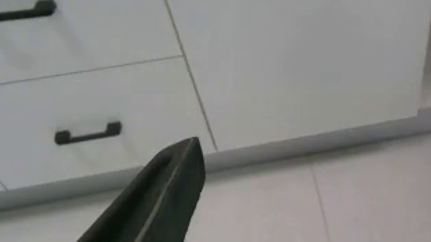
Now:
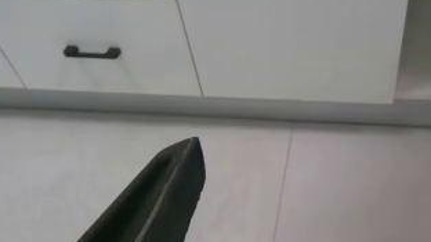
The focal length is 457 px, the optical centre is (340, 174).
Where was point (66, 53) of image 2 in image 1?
[57, 141]
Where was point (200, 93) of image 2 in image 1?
[215, 149]
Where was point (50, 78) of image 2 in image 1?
[36, 172]
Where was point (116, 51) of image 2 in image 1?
[117, 127]
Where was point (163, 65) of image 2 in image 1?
[171, 129]
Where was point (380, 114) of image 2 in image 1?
[397, 127]
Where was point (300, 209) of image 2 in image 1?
out of view
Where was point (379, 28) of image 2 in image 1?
[402, 44]
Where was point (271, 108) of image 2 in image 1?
[285, 147]
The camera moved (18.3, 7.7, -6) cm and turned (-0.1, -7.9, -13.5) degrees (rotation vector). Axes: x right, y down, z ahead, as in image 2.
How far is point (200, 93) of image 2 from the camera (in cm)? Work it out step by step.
Match in image 1: (215, 149)
Lens distortion: small
Without the rotation = (215, 149) rotated by (0.1, 7.9, 13.5) degrees = (289, 128)
Shift in x = 289 − 200 = 89 px
Pixels from centre = 289 − 340 = -51 px
Depth = (focal length × move right − pixels from centre × move ahead) / shift = (457 × 18.3 − (-51) × (-6)) / 89 = (8363.1 − 306) / 89 = 8057.1 / 89 = 90.5 cm
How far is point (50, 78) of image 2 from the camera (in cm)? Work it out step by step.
Match in image 1: (36, 172)
Lens distortion: too large to triangulate
Depth ≈ 89.9 cm
